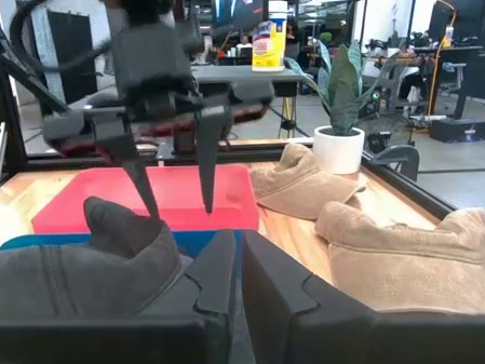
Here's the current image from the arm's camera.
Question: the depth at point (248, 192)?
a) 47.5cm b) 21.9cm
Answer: a

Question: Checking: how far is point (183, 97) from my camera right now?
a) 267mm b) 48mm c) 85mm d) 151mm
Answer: a

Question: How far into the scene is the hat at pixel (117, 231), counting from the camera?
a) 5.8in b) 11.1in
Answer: b

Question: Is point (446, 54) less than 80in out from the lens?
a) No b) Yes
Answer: a

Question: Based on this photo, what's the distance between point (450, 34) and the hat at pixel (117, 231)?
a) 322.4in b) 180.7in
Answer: b

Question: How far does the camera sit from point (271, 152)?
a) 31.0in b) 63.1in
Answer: a

